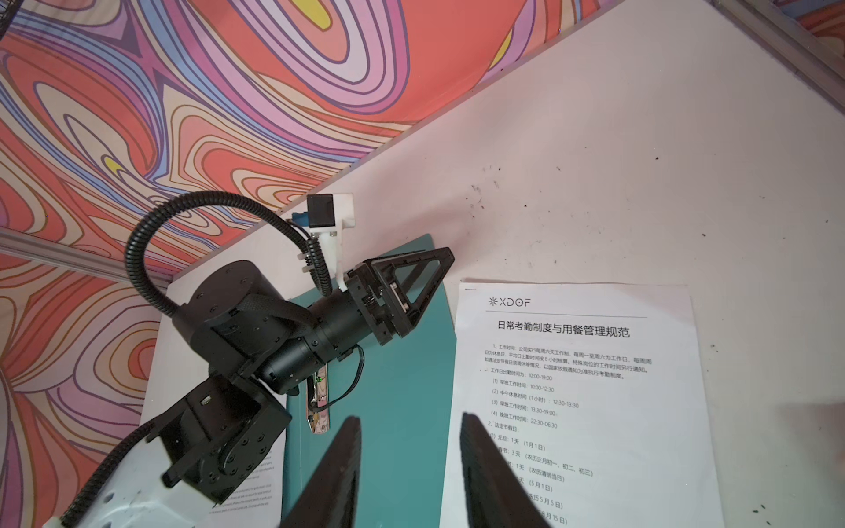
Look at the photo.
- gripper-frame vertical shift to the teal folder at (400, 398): 21 cm down
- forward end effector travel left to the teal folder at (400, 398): 19 cm
